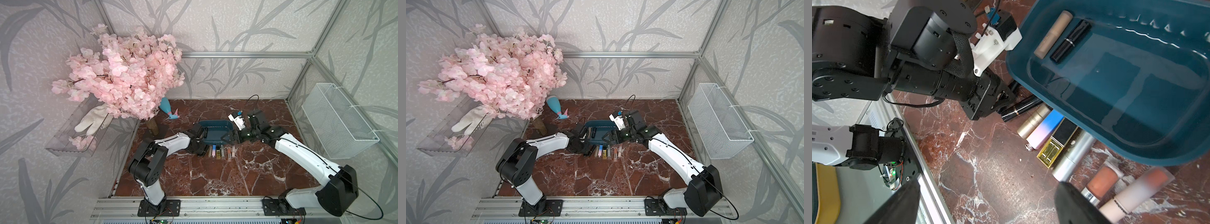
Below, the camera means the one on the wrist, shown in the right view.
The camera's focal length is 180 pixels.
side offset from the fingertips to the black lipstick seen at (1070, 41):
Right by 13.6 cm
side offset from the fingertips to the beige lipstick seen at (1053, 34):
Right by 11.7 cm
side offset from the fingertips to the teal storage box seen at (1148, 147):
Right by 19.8 cm
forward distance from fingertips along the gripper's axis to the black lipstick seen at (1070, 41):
22.8 cm
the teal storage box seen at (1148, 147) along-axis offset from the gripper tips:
10.1 cm
